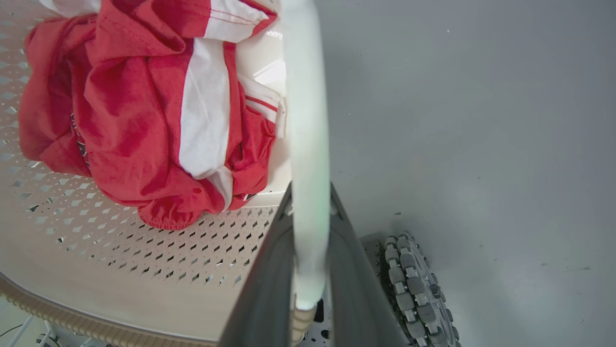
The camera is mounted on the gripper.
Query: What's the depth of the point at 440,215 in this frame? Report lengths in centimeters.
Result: Around 17 cm.
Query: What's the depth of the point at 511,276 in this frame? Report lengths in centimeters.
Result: Around 17 cm.
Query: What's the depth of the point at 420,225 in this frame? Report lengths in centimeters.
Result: Around 17 cm.
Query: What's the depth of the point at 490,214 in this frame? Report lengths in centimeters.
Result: Around 16 cm.
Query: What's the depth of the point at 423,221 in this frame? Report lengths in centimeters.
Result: Around 17 cm.
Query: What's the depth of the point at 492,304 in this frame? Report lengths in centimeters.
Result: Around 18 cm.
